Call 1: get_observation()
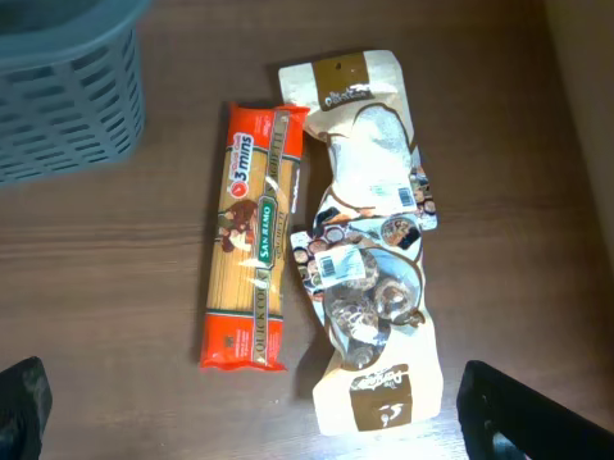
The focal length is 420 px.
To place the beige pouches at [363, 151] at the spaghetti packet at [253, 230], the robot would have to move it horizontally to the left in the image.
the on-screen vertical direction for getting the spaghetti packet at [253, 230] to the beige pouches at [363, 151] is up
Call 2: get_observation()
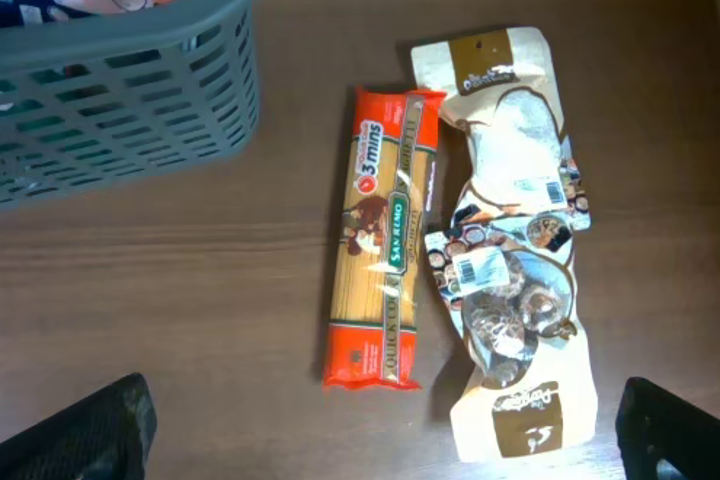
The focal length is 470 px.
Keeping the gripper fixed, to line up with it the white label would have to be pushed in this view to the left.
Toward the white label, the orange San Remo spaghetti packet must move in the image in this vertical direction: down.
